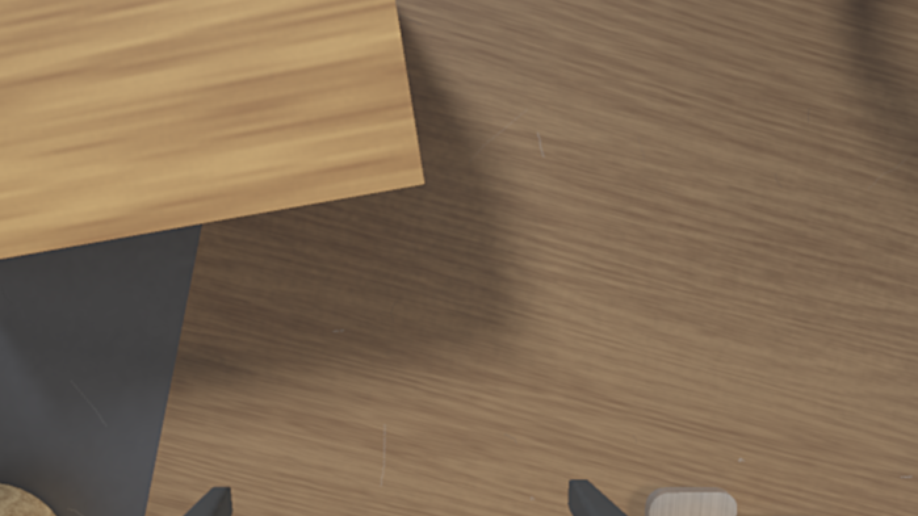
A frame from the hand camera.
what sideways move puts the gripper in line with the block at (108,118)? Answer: 6 cm left.
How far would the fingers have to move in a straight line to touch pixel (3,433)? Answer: Roughly 14 cm.
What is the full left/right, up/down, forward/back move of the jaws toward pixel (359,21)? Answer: 1 cm left, 11 cm up and 1 cm forward.
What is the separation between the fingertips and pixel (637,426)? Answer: Roughly 9 cm.
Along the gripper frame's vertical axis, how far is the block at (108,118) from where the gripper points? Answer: 9 cm up.
